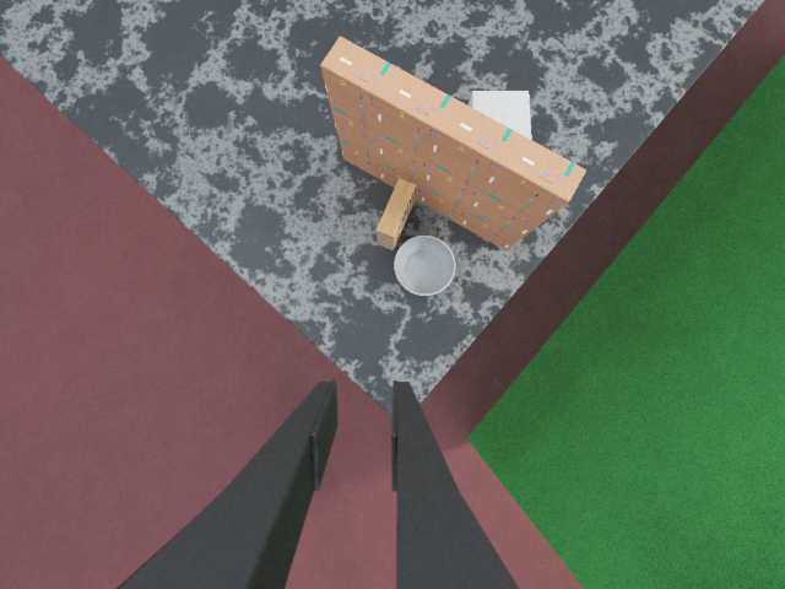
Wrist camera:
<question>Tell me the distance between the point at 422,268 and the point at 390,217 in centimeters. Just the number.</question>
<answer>8.1</answer>
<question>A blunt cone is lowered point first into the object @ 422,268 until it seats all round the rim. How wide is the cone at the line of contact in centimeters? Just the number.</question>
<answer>6.8</answer>
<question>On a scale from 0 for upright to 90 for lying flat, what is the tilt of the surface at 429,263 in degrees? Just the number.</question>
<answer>90</answer>
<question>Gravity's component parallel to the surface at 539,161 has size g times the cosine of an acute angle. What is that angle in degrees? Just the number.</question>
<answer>90</answer>
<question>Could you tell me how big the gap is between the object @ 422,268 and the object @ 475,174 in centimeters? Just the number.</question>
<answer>3.5</answer>
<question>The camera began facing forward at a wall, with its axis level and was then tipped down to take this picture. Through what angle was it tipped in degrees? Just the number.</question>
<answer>83</answer>
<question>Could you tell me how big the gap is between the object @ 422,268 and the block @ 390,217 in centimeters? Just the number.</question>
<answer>0.7</answer>
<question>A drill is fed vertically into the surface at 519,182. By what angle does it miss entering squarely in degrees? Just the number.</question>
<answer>89</answer>
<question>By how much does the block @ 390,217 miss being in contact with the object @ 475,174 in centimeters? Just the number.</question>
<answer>0.7</answer>
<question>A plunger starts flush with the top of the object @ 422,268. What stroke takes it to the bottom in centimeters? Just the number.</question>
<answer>1.8</answer>
